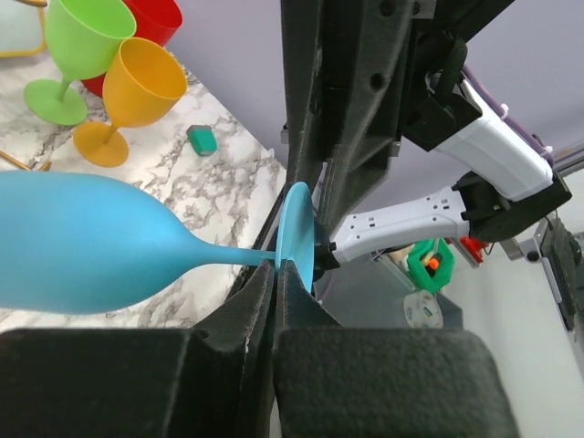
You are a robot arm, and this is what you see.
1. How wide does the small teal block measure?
1.8 inches
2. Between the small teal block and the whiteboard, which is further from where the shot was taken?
the small teal block
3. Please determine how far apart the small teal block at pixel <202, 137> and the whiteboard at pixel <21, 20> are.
11.1 inches
